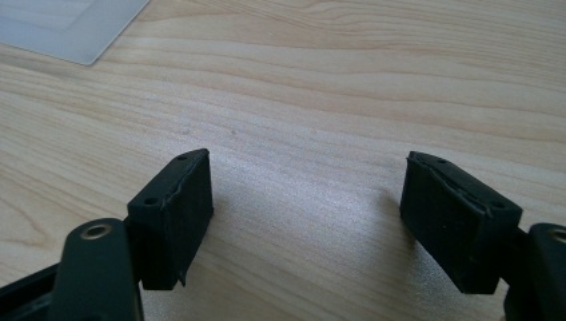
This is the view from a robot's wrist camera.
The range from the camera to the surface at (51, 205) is 4 inches.
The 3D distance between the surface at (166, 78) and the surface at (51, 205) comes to 3 inches.
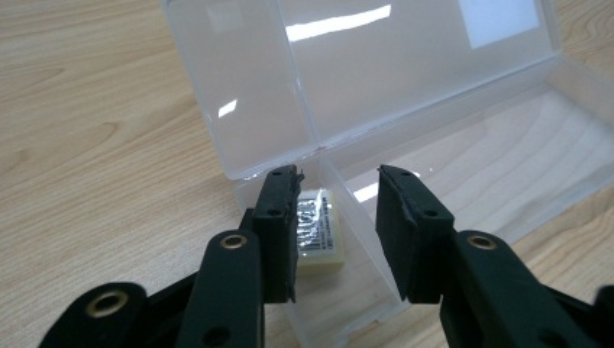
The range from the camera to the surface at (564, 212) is 6 inches.
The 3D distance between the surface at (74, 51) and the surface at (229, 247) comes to 9 inches.
